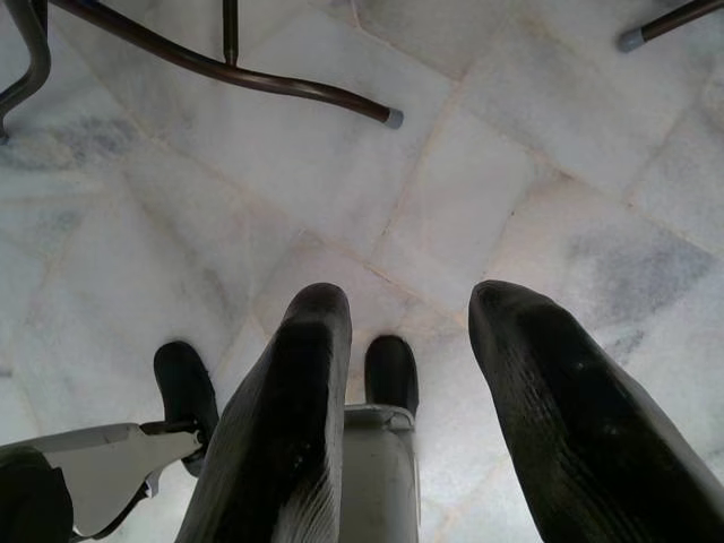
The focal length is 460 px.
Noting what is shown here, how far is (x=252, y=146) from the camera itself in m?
0.686

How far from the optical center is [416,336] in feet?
2.118

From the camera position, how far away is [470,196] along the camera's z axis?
2.134 ft

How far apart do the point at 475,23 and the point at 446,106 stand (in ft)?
0.434

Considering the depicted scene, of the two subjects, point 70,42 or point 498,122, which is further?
point 70,42

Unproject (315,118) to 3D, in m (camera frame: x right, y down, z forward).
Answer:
(-0.071, -0.224, 0.678)

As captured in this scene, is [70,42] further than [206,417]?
Yes

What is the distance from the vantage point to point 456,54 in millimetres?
663

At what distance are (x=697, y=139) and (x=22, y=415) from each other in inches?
42.13

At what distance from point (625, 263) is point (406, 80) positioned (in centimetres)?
40.3

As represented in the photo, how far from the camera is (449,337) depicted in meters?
0.641

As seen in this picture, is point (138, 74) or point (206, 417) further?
point (138, 74)

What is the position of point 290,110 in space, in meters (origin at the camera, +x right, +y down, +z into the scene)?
(-0.109, -0.238, 0.683)

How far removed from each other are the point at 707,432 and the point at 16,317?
1.020 meters

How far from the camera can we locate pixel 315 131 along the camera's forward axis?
0.678 meters

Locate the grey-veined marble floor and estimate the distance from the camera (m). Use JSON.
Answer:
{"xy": [543, 135], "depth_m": 0.646}

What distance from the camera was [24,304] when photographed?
2.329ft

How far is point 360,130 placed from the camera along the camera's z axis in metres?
0.671
